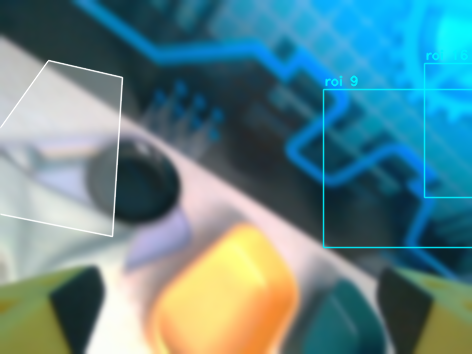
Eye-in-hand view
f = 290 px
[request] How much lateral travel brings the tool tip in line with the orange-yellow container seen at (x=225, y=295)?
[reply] left by 2.3 centimetres
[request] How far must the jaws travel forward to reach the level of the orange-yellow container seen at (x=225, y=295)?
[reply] about 25.8 centimetres
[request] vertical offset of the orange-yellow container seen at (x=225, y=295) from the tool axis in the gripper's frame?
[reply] down by 30.9 centimetres
